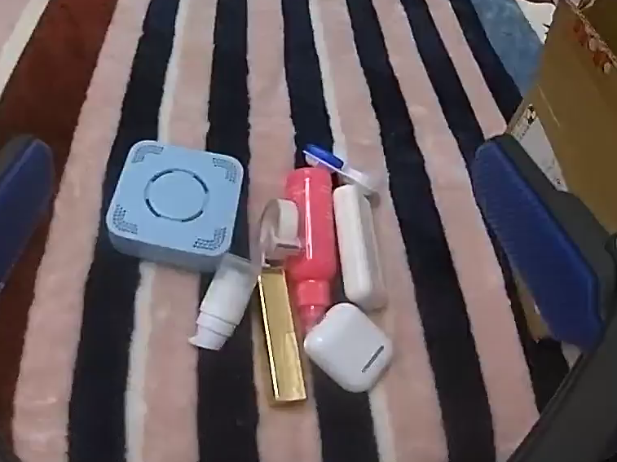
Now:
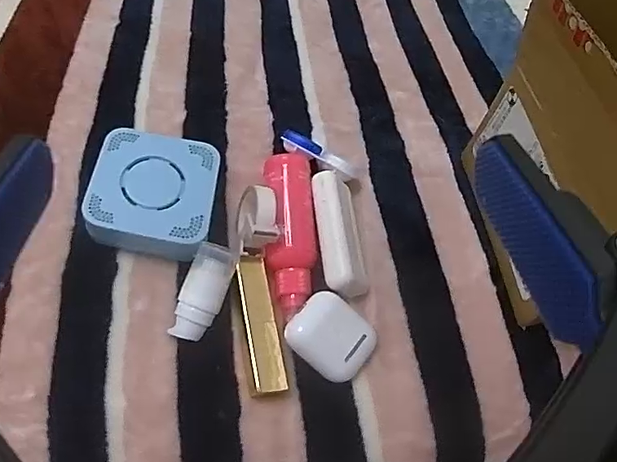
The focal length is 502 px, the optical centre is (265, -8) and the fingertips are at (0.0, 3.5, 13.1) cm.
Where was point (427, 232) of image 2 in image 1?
[444, 246]
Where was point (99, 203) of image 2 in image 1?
[123, 214]
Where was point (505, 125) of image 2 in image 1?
[523, 141]
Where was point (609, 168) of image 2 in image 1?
out of view
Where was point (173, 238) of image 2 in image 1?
[196, 249]
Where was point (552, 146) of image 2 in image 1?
[569, 164]
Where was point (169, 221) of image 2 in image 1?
[192, 233]
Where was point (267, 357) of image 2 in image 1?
[286, 366]
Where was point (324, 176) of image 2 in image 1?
[346, 190]
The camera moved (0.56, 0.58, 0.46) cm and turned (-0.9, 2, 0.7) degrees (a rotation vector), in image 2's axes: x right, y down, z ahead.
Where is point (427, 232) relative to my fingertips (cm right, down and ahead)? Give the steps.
Same point in image 1: (444, 246)
Lens distortion: too large to triangulate
Estimated depth ≈ 30.5 cm
Right of the camera ≈ 11.2 cm
Down from the camera ≈ 16.6 cm
Offset = (right, down, depth) − fingertips = (11.2, 16.6, 30.5) − (0.0, 3.5, 13.1) = (11.2, 13.1, 17.4) cm
Between the fingers? no
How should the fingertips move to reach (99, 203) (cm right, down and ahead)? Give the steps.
Same point in image 1: (123, 214)
Lens distortion: too large to triangulate
Estimated depth ≈ 27.4 cm
Right of the camera ≈ -10.2 cm
Down from the camera ≈ 12.8 cm
Offset = (right, down, depth) − fingertips = (-10.2, 12.8, 27.4) − (0.0, 3.5, 13.1) = (-10.2, 9.3, 14.3) cm
Between the fingers? no
